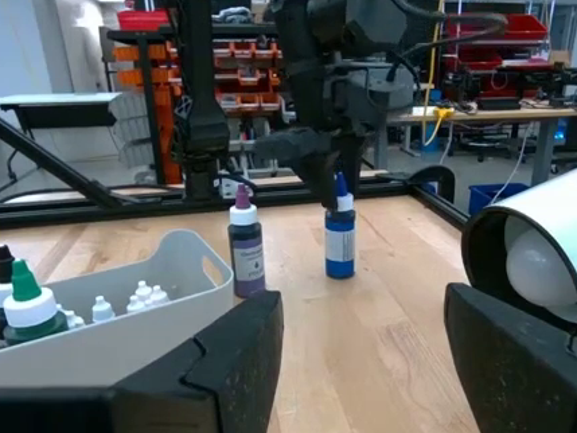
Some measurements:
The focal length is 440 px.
Operator: quick q: the surface at 285,155 farther from cam than the surface at 549,342? (Y/N)
Robot: Y
Operator: Please tell me the depth of the surface at 424,330 as seen from the camera.
Robot: 390 millimetres
Operator: Between the surface at 548,78 and the surface at 444,335, which is nearer the lens?
Robot: the surface at 444,335
Operator: What's the distance from my viewpoint to the surface at 483,71?
Robot: 2898 millimetres
Operator: Distance of the surface at 268,377 from the lens?
Robot: 86 millimetres
